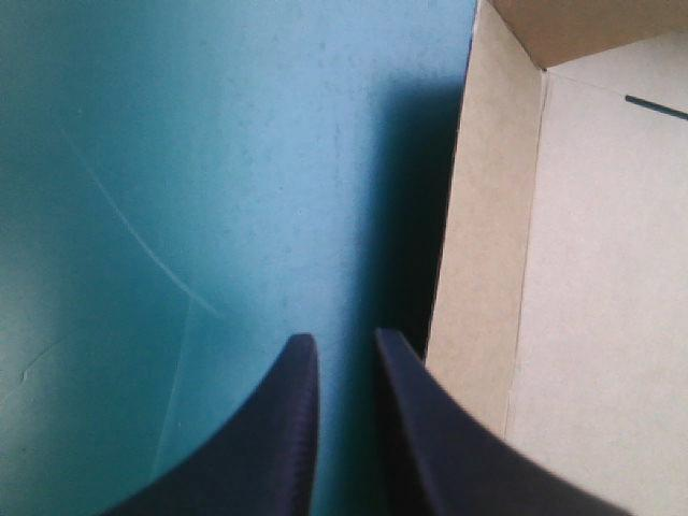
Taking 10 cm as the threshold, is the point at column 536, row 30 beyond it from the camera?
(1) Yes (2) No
1
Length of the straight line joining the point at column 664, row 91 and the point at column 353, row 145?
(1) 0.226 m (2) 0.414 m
1
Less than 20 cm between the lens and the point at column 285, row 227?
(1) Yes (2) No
2
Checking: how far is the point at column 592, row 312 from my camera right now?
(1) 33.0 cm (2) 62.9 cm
1
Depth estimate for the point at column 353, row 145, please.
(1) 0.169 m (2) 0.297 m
2
